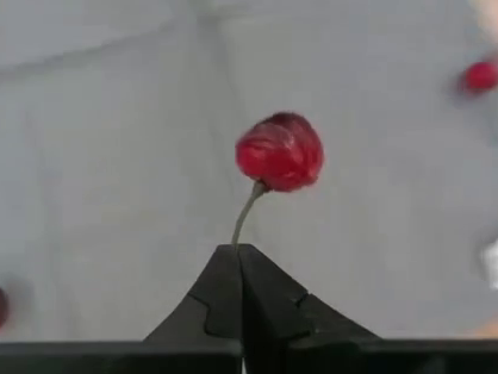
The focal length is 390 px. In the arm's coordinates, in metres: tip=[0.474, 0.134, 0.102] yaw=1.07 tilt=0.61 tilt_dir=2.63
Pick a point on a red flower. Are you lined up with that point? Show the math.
Red flower: pixel (279, 151)
Spot straight below the gripper: (214, 275)
Offset right in the picture ≈ 0.012 m
Offset up in the picture ≈ 0.027 m
Picture right, in the arm's axes = (cos(yaw), sin(yaw)) = (cos(1.07), sin(1.07)) = (0.480, 0.877)
Picture up, in the arm's axes = (-sin(yaw), cos(yaw)) = (-0.877, 0.480)
Move = offset right × picture right + offset up × picture up = 0.012 × (0.480, 0.877) + 0.027 × (-0.877, 0.480) = (-0.018, 0.023) m
New position = tip + move = (0.474, 0.134) + (-0.018, 0.023) = (0.456, 0.157) m
Length of the move = √((-0.018)² + 0.023²) = 0.029 m
Lined up (within 0.02 m)? 0.029 ≥ 0.02, so no
